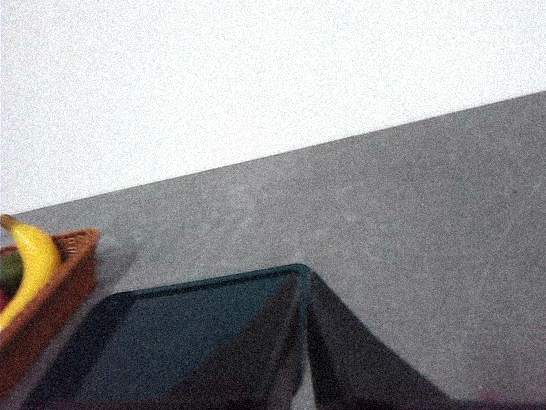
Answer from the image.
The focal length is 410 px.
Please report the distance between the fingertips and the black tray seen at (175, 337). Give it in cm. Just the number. 33.2
